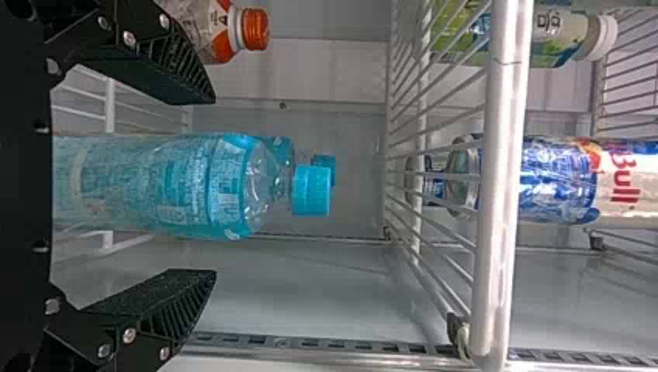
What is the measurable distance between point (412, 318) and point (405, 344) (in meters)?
0.042

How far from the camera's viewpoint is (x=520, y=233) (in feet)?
1.594

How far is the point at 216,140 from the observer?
18.9 centimetres

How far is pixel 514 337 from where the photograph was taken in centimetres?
19.8

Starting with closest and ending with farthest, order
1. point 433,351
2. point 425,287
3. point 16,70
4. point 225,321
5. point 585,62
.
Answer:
point 16,70 < point 433,351 < point 225,321 < point 425,287 < point 585,62

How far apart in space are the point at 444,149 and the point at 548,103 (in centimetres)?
35.0

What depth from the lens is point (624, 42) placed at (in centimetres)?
43.3

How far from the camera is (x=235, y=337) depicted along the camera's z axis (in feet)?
0.605

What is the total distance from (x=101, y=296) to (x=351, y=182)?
0.317m

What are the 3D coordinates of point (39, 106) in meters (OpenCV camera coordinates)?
(-0.073, -0.019, 0.083)

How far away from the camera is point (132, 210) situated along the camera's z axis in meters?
0.182

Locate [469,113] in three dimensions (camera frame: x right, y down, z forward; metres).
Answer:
(0.068, -0.036, 0.169)

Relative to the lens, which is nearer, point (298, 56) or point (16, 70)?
point (16, 70)

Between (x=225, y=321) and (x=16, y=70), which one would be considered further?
(x=225, y=321)

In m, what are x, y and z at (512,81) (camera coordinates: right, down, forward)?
(0.071, -0.041, 0.132)

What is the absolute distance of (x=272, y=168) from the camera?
0.661 feet

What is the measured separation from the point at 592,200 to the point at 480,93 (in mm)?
317

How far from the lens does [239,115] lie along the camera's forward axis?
470 mm

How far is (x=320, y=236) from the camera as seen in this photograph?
457mm

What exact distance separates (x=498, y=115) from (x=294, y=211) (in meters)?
0.118

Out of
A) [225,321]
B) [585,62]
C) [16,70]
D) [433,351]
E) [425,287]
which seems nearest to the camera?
[16,70]

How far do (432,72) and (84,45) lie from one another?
1.374 feet

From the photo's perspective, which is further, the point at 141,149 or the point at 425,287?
the point at 425,287
